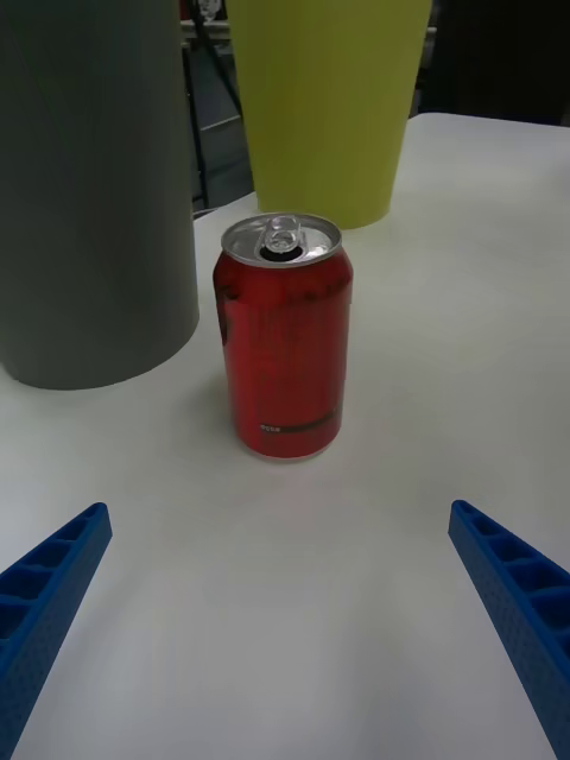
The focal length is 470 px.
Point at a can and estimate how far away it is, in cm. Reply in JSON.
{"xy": [284, 302], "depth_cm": 19.9}
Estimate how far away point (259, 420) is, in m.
0.250
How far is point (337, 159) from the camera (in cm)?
45.9
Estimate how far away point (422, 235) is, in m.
0.498
